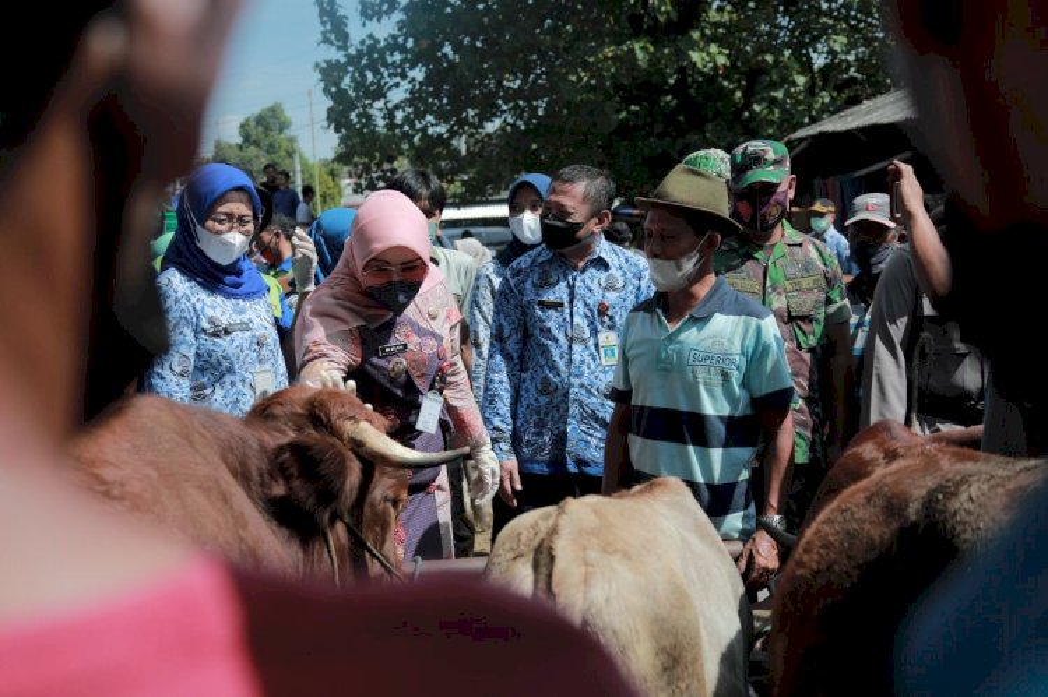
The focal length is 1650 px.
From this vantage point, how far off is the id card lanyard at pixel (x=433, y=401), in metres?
4.648 m or so.
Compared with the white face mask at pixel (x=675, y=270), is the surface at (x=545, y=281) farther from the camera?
yep
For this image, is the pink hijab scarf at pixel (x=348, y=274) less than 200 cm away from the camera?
nope
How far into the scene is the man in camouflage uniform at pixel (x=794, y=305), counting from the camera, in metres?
It's roughly 4.856 m from the lens.
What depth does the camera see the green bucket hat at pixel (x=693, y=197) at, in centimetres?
Roughly 428.0 cm.
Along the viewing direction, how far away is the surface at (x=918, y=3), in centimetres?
Roughly 207.0 cm.
